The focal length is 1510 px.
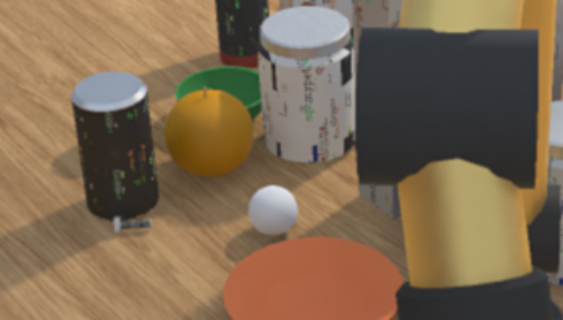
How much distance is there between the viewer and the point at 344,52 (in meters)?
1.375

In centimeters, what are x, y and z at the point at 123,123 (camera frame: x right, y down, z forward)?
(-13.6, -3.1, 130.0)

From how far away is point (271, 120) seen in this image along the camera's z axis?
4.620ft

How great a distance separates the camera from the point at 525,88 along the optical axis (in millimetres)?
582

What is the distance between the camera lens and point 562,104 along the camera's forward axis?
3.996 feet

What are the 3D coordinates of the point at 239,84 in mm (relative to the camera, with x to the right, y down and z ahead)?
(-42, -75, 1520)

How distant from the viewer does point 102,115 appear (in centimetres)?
129.2

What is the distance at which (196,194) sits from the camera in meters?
1.387

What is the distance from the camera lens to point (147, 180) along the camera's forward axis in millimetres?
1343

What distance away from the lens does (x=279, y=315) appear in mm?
1221

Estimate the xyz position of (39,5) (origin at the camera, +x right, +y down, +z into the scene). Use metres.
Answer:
(-0.279, -0.178, 1.743)

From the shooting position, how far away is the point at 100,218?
1.354 meters
